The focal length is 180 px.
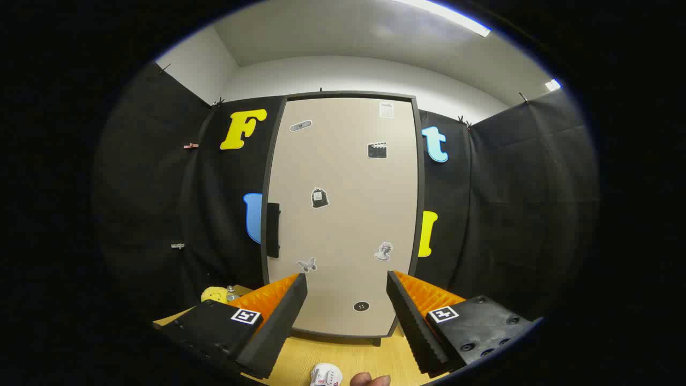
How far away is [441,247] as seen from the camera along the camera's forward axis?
0.956 meters

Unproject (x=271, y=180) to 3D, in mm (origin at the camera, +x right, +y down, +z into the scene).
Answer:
(-189, -56, 407)

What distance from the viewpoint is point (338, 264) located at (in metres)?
0.389

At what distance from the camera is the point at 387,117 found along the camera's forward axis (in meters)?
0.409

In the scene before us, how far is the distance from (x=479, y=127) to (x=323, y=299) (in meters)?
1.389

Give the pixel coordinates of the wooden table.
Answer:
(348, 356)

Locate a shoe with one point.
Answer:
[325, 375]

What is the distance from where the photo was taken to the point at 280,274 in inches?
15.46

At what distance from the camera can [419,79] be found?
0.996 metres

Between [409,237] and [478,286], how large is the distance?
0.876m

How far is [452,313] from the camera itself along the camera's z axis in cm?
5.9

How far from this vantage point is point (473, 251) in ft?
2.743

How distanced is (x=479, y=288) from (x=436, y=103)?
1472 millimetres

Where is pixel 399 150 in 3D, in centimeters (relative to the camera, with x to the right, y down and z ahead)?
(12.6, -13.9, 40.1)

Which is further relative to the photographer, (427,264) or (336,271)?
(427,264)

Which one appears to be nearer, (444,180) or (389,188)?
(389,188)

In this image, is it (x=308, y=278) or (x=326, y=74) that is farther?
(x=326, y=74)

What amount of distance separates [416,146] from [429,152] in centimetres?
68.5

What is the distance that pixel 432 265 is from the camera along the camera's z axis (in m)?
0.957

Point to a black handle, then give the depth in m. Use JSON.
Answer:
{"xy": [273, 230], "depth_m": 0.392}
